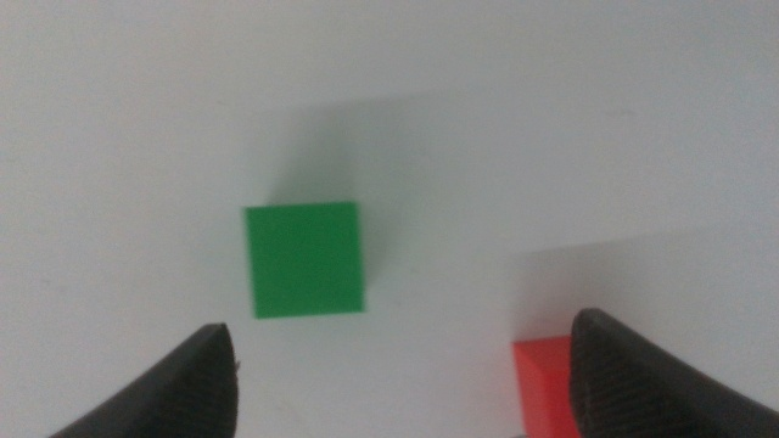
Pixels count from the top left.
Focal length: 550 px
[request] What is the projected distance from the fingertips to the matte green cube along the approach direction? Tell me briefly.
[reply] 117 mm more.
[request] How far is the matte green cube laterally from where the fingertips are? Tell me briefly.
[reply] 41 mm left or so.
